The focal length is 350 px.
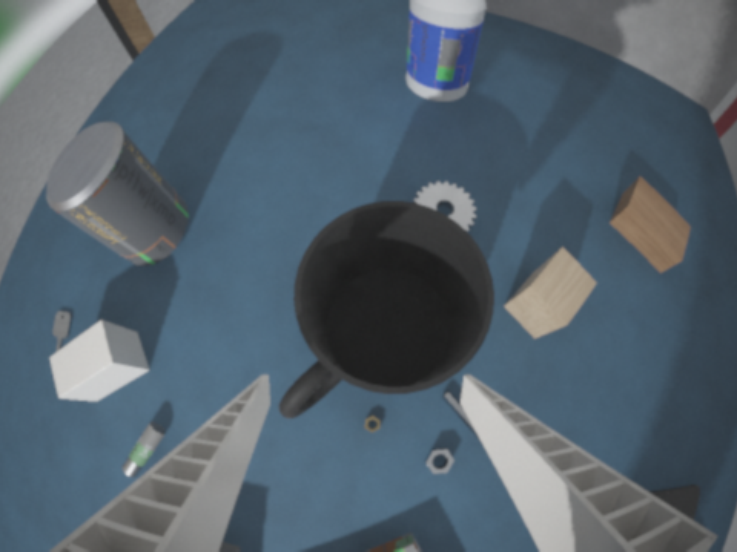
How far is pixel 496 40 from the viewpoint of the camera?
35.1 centimetres

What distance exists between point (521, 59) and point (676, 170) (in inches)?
9.01

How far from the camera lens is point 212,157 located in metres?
0.30

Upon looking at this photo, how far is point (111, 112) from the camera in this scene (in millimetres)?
335

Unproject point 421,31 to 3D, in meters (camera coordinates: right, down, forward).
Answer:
(0.048, -0.206, 0.244)

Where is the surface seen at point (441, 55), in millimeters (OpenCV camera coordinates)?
(65, -190, 259)

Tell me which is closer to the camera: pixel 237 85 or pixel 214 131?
pixel 214 131

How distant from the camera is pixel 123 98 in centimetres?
34.2

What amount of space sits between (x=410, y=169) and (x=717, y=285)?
353mm

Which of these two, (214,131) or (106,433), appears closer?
(106,433)

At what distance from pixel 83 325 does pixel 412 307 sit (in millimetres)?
290

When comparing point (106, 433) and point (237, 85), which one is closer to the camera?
point (106, 433)

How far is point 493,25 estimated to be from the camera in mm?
365

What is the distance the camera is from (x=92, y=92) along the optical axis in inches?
67.55

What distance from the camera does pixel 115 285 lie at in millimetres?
255

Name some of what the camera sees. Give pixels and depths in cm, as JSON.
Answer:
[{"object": "mug", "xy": [389, 302], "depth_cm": 24.3}, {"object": "can", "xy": [117, 195], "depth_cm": 18.1}, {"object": "block", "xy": [551, 295], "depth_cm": 19.6}, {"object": "battery", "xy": [143, 450], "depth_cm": 19.8}, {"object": "gear", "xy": [450, 201], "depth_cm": 26.2}, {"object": "nut", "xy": [439, 468], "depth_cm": 20.3}]

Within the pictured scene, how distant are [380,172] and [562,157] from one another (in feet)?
0.59

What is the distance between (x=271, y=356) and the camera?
0.773ft
